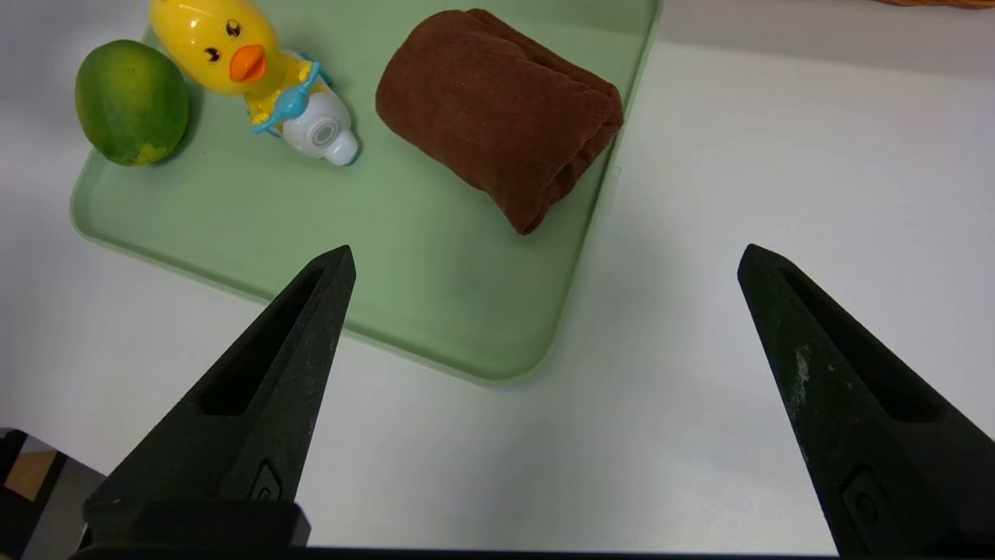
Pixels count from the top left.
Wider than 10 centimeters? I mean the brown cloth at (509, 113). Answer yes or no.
No.
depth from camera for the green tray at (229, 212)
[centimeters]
34.8 centimeters.
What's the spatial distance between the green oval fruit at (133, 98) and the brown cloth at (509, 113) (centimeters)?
25.5 centimeters.
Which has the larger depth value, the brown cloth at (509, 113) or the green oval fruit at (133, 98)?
The green oval fruit.
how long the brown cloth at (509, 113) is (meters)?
0.120 meters.
